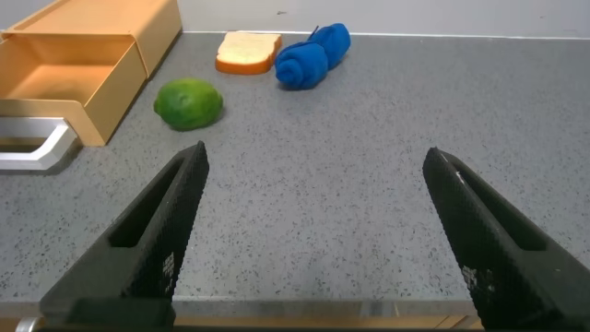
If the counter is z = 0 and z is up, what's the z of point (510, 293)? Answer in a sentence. Its height is 7.2 inches.
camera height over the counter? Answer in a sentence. It's 9.9 inches up.
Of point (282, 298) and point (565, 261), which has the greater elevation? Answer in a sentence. It's point (565, 261).
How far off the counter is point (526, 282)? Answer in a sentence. Its height is 7.4 inches.
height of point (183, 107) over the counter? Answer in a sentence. Its height is 1.6 inches.
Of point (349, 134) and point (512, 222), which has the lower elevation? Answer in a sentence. It's point (349, 134).
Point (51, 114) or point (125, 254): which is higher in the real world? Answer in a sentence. It's point (125, 254).
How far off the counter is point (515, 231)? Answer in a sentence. Its height is 7.3 inches.
